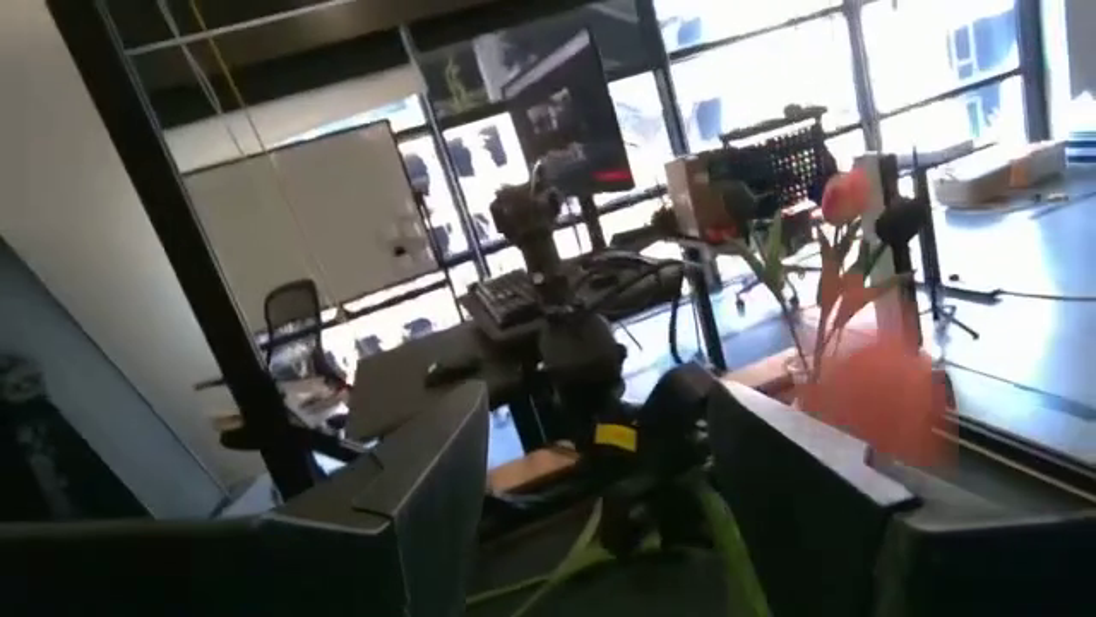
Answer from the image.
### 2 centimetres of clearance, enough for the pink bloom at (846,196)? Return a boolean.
false

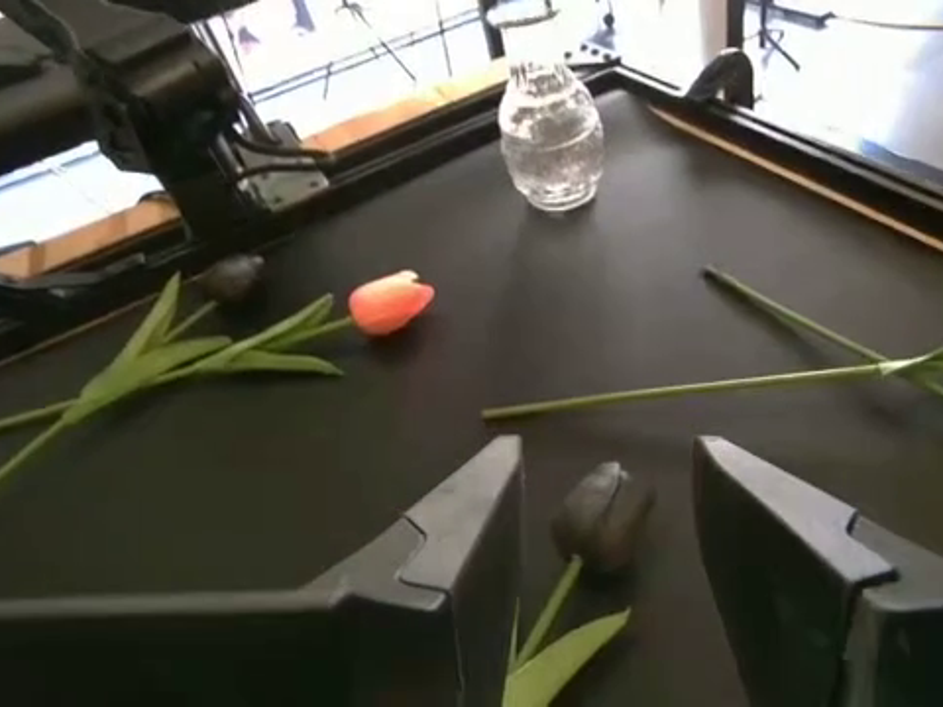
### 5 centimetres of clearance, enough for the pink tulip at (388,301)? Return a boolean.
true

